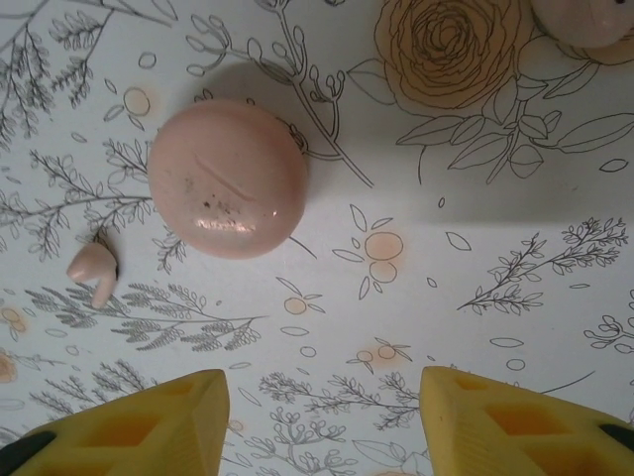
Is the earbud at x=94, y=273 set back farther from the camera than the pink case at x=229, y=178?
Yes

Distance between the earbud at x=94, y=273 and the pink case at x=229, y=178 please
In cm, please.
roughly 7.7 centimetres

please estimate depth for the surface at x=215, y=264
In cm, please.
I'd estimate 14.8 centimetres.

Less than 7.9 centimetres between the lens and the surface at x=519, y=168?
No

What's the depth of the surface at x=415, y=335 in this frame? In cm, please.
14.6 centimetres.

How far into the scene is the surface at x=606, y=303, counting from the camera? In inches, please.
The surface at x=606, y=303 sits about 5.0 inches away.

